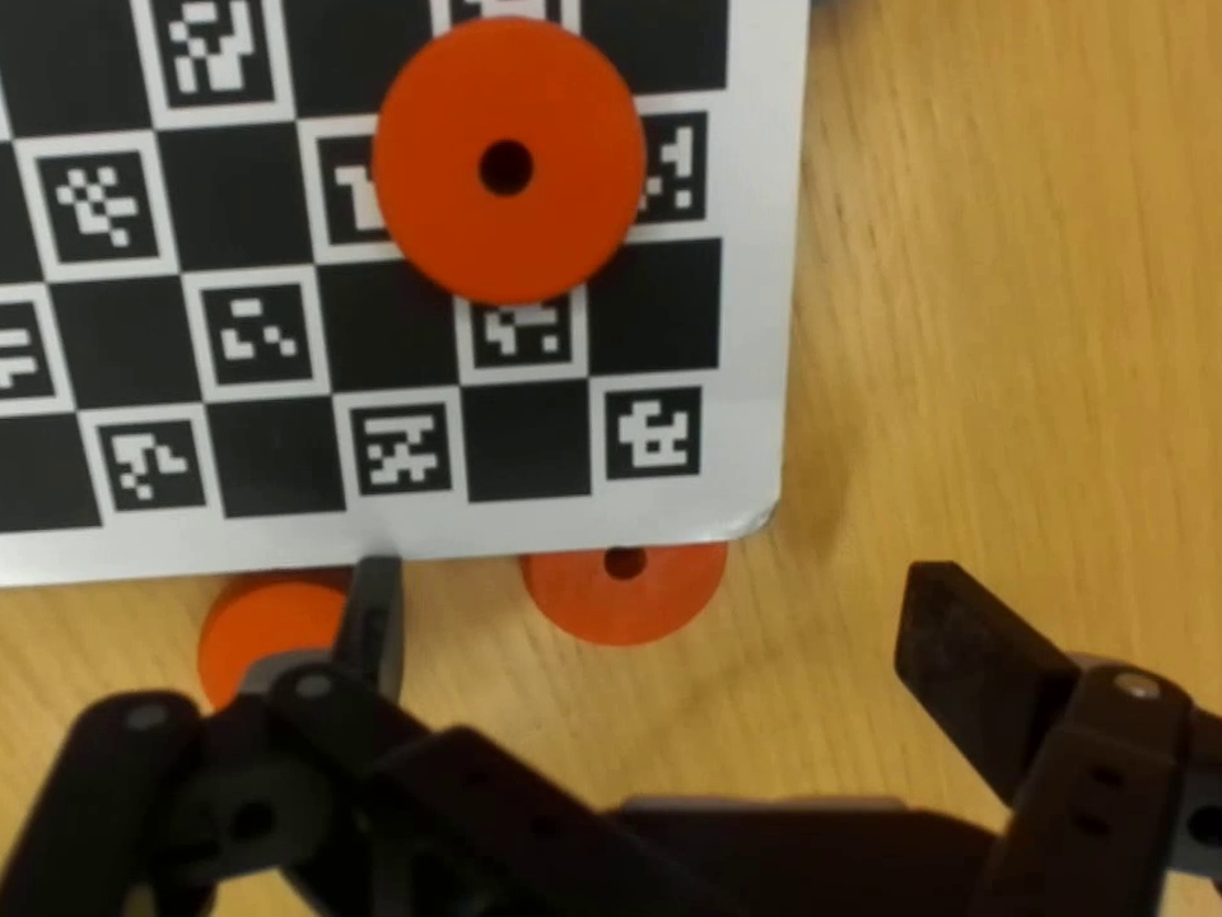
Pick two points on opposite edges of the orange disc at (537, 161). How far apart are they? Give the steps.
True size ≈ 3.6 cm
Edges: (373, 161), (644, 161)
Apparent size = 644 − 373 = 271 px
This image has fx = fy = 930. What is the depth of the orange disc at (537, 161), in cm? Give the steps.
Distance = focal length × true size / apparent size = 930 × 3.6 / 271 = 12.4 cm
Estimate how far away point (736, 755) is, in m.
0.196
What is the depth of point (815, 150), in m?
0.154
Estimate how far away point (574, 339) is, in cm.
14.3
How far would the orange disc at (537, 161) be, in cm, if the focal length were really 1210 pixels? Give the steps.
Distance = focal length × true size / apparent size = 1210 × 3.6 / 271 = 16.1 cm
